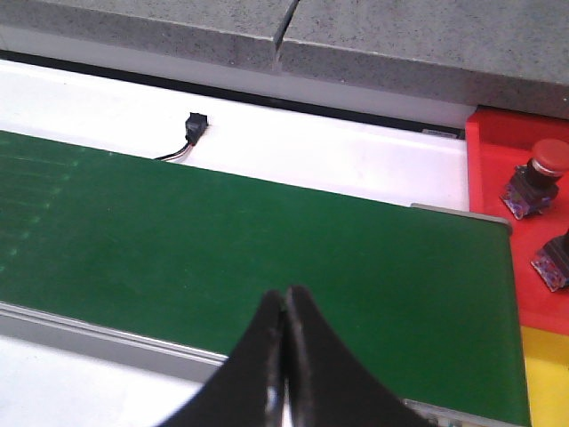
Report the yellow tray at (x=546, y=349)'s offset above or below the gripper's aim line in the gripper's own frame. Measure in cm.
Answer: 15.3 centimeters down.
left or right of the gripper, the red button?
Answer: Right.
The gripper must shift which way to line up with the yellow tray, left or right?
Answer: Right.
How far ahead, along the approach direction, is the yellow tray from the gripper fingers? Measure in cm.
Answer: 18.2 centimeters.
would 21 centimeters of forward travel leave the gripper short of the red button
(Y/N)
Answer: Y.
